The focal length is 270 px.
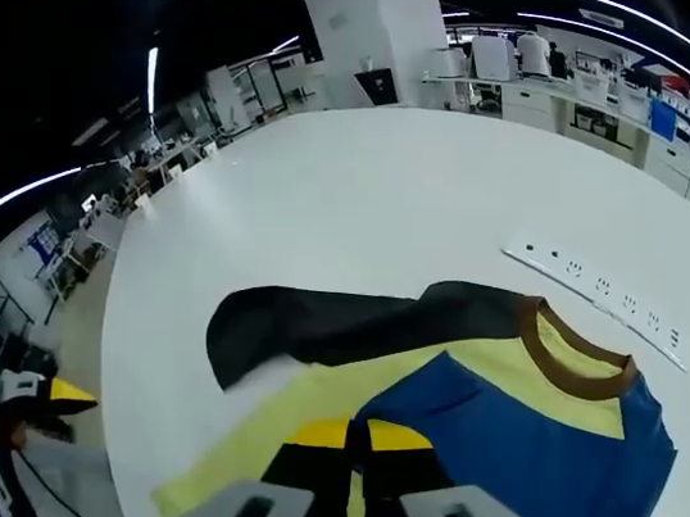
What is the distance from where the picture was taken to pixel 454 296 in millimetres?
237

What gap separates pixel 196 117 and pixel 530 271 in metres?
6.442

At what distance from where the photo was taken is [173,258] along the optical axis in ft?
1.659

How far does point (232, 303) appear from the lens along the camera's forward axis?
284 mm

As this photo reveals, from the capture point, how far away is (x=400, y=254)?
32.1cm

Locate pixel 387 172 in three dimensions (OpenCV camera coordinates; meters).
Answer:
(0.082, -0.169, 0.504)

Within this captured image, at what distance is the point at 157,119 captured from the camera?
4238 mm

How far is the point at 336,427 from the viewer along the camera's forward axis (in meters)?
0.087

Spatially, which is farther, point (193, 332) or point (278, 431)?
point (193, 332)

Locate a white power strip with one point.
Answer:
[594,289]

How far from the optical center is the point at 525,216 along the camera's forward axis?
31.8 centimetres

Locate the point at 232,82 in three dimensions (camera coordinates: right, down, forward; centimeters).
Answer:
(-245.9, -398.2, 468.0)

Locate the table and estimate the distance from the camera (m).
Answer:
(352, 196), 0.461 m

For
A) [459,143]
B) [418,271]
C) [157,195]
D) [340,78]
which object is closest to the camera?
[418,271]

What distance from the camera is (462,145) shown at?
54.6cm

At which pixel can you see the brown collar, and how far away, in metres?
(568,357), 0.163 metres

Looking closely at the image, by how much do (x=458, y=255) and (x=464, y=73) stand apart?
2336mm

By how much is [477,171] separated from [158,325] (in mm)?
614

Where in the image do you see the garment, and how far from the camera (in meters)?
(491, 389), 0.168 meters

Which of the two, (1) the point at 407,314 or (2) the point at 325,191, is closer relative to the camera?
(1) the point at 407,314

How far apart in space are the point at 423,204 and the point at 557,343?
27.2cm
